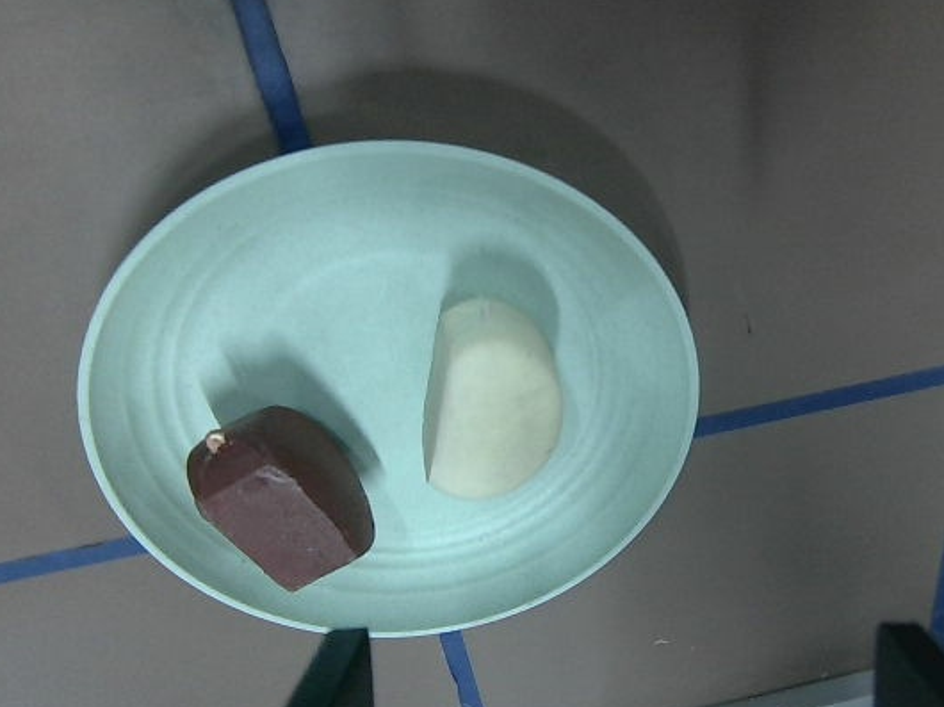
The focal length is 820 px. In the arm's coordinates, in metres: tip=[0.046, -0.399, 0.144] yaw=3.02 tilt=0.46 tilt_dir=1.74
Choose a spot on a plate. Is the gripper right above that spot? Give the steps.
Plate: at (296, 285)
Spot straight below the gripper: (540, 351)
Offset right in the image ≈ -0.074 m
Offset up in the image ≈ 0.015 m
Image right, in the arm's axes = (cos(yaw), sin(yaw)) = (cos(3.02), sin(3.02)) = (-0.993, 0.121)
Image up, in the arm's axes = (-sin(yaw), cos(yaw)) = (-0.121, -0.993)
Move = offset right × image right + offset up × image up = -0.074 × (-0.993, 0.121) + 0.015 × (-0.121, -0.993) = (0.072, -0.024) m
Target = tip + move = (0.046, -0.399) + (0.072, -0.024) = (0.118, -0.423) m
Length of the move = √(0.072² + (-0.024)²) = 0.076 m
Lined up (within 0.02 m)? 0.076 ≥ 0.02, so no
